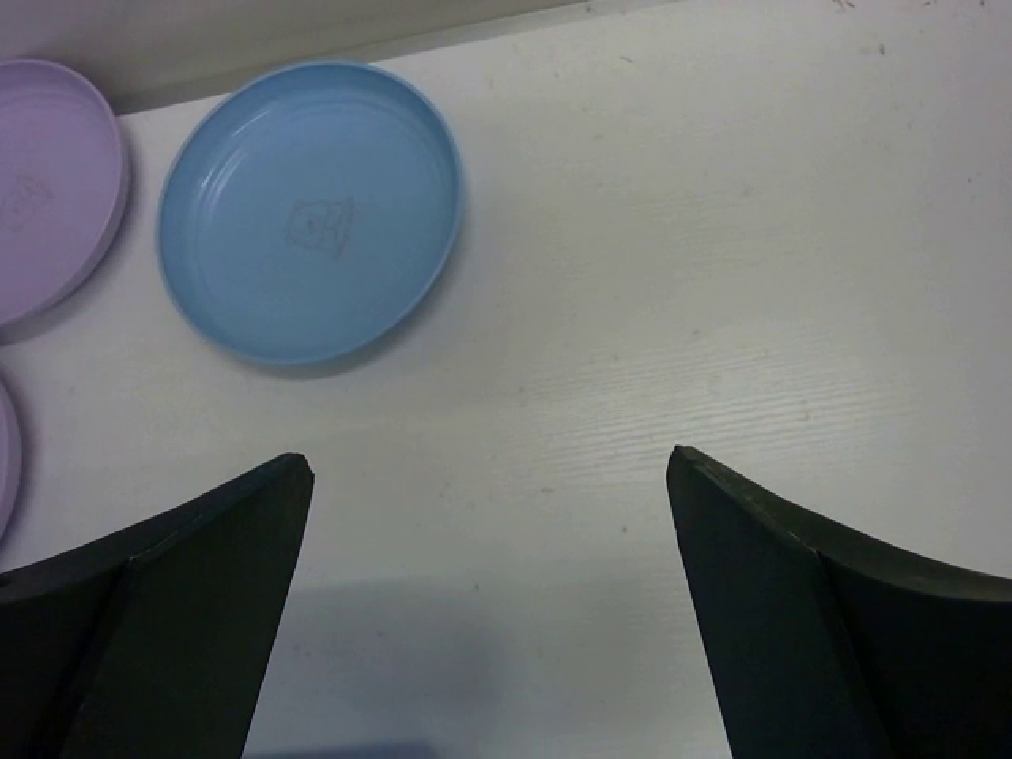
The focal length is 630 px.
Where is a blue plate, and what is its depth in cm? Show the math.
Pixel: (310, 217)
Edges: (196, 327), (425, 98)
Size in the image = √((425 − 196)² + (327 − 98)²) = 324 px
Physical size ≈ 19.8 cm
Distance = focal length × physical size / size in the image = 630 × 19.8 / 324 = 38.5 cm
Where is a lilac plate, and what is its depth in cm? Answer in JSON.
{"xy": [65, 173], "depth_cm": 43.6}
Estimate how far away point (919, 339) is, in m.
0.330
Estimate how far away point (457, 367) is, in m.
0.367
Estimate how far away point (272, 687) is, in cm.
34.7
